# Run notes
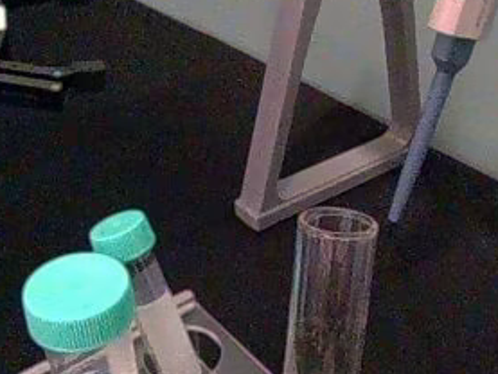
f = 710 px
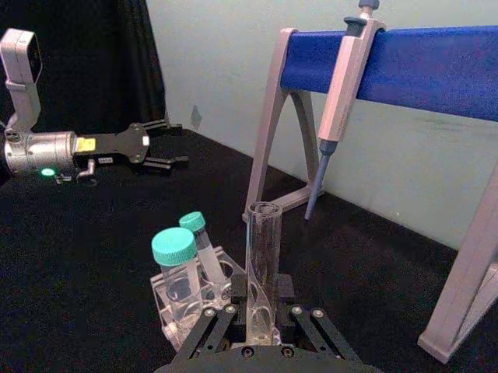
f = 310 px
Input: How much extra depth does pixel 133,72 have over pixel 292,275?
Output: 60.0 cm.
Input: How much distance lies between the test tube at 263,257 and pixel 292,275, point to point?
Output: 25.9 cm.
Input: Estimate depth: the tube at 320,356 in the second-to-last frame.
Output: 13.9 cm.
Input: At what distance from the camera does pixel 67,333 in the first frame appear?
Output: 21.7 cm.
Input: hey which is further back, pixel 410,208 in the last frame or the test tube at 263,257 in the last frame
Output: Pixel 410,208 in the last frame.
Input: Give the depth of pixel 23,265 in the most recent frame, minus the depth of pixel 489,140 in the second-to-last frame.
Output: -8.6 cm.
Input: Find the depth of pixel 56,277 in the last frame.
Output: 39.7 cm.
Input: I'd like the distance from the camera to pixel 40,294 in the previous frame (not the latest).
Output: 22.5 cm.
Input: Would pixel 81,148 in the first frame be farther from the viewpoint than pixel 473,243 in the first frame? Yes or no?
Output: Yes.
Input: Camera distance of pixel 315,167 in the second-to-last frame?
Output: 50.8 cm.
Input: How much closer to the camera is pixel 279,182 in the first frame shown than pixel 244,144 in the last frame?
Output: 25.7 cm.
